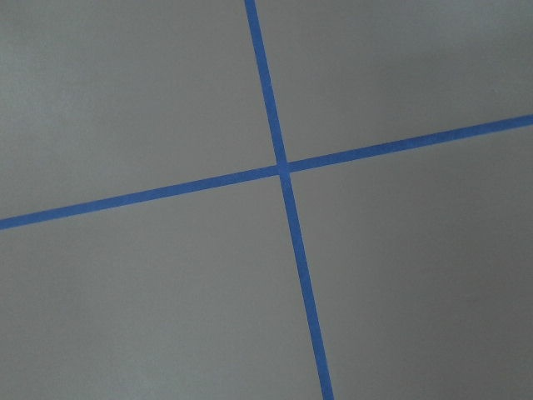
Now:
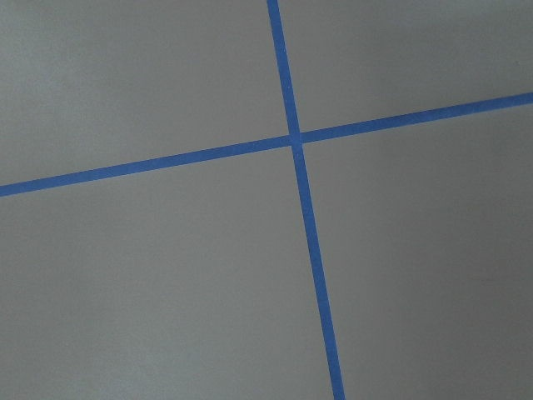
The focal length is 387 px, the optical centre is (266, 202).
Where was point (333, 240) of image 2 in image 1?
[322, 265]
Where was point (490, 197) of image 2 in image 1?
[471, 220]
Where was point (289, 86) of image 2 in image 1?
[275, 118]
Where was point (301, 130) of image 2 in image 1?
[288, 160]
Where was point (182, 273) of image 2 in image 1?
[177, 301]
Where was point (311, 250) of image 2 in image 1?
[300, 275]
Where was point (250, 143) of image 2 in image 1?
[239, 174]
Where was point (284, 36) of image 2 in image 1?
[269, 71]
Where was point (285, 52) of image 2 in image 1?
[270, 86]
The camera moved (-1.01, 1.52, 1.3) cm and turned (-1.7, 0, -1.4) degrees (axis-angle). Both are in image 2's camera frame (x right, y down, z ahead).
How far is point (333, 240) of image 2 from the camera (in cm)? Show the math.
Match in image 1: (322, 265)
Lens distortion: small
Corrected for the turn = (322, 265) rotated by (1.7, 0, 1.4) degrees = (320, 255)
Shift in y = 255 − 240 = 15 px
Pixels from centre = 255 − 202 = 53 px
Depth = (focal length × move down − pixels from centre × move ahead) / shift = (387 × 1.52 − 53 × 1.3) / 15 = (588.24 − 68.9) / 15 = 519.34 / 15 = 34.6 cm
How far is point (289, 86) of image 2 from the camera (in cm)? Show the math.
Match in image 1: (275, 118)
Lens distortion: small
Corrected for the turn = (275, 118) rotated by (1.7, 0, 1.4) degrees = (277, 106)
Shift in y = 106 − 86 = 20 px
Pixels from centre = 106 − 202 = -96 px
Depth = (focal length × move down − pixels from centre × move ahead) / shift = (387 × 1.52 − (-96) × 1.3) / 20 = (588.24 − (-124.8)) / 20 = 713.04 / 20 = 35.7 cm
